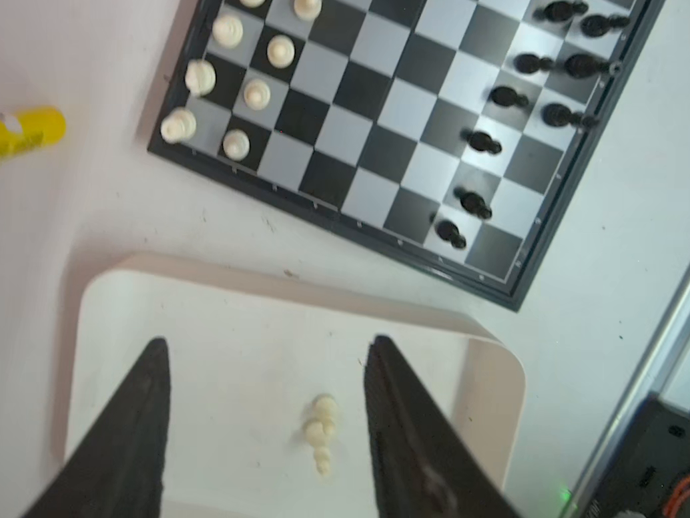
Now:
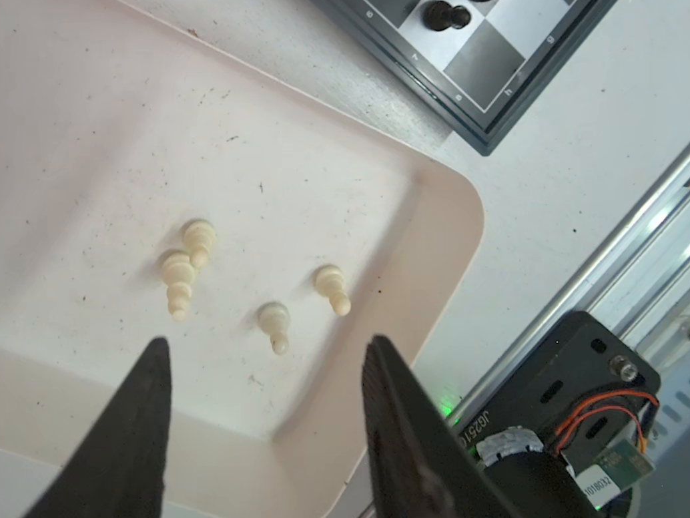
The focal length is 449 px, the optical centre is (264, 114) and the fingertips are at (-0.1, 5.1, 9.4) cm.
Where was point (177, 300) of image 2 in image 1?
[322, 463]
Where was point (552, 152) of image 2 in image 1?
[578, 282]
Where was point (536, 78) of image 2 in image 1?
[537, 248]
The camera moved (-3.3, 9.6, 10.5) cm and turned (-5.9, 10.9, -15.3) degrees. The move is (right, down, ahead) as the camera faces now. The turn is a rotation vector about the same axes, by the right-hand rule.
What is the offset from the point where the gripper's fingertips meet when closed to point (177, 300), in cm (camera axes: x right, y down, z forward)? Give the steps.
Match in image 1: (322, 463)
Lens distortion: small, but non-square pixels can throw off triangulation
Depth by eye ≈ 19.5 cm
Right of the camera ≈ -3.8 cm
Down from the camera ≈ 7.6 cm
Offset = (right, down, depth) - fingertips = (-3.8, 7.6, 19.5) - (-0.1, 5.1, 9.4) = (-3.7, 2.5, 10.1) cm
Between the fingers? no
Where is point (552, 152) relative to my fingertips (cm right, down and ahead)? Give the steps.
Match in image 1: (578, 282)
Lens distortion: small
With the camera's turn undone = (578, 282) rotated by (5.9, -10.9, 15.3) degrees = (416, 274)
Parallax in x = 416 - 552 = -136 px
Pixels from centre = 416 - 264 = 152 px
Depth = (focal length * move right - pixels from centre * move ahead) / parallax = (449 * (-3.3) - 152 * 10.5) / (-136) = (-1481.7 - 1596) / (-136) = -3077.7 / (-136) = 22.6 cm
Right of the camera = (x - centre x) * depth / focal length = (552 - 264) * 22.6 / 449 = 14.5 cm
Down from the camera = (y - centre y) * depth / focal length = (152 - 114) * 22.6 / 449 = 1.9 cm
Offset = (right, down, depth) - fingertips = (14.5, 1.9, 22.6) - (-0.1, 5.1, 9.4) = (14.6, -3.2, 13.2) cm
Between the fingers? no
